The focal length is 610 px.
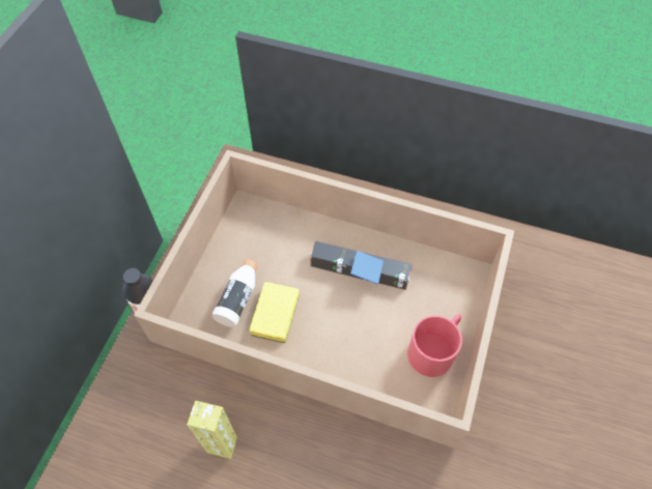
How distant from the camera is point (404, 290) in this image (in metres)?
1.234

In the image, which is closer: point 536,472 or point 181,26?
point 536,472

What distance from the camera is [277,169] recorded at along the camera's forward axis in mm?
1245

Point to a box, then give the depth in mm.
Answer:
(213, 429), 907 mm

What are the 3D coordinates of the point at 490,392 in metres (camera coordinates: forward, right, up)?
(1.130, 0.304, -0.272)

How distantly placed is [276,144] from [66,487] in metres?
0.949

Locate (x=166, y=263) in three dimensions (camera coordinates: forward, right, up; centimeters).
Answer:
(113.0, -29.6, -3.6)

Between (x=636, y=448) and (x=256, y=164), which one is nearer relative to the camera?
(x=636, y=448)

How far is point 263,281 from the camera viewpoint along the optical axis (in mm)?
1243

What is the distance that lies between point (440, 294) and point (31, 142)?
0.900m

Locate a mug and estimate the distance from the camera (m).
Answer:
(434,344), 1.170 m

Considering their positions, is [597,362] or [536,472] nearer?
[536,472]

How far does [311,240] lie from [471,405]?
1.582ft

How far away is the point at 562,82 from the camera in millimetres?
2413

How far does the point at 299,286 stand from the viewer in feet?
4.060

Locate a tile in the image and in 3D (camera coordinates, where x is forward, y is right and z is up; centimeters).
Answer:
[367, 267], at (119.3, 8.1, -4.6)

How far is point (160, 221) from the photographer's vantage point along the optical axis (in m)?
2.068

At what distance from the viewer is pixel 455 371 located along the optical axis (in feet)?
3.762

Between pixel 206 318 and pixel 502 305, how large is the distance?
0.587m

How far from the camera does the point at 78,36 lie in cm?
254.5
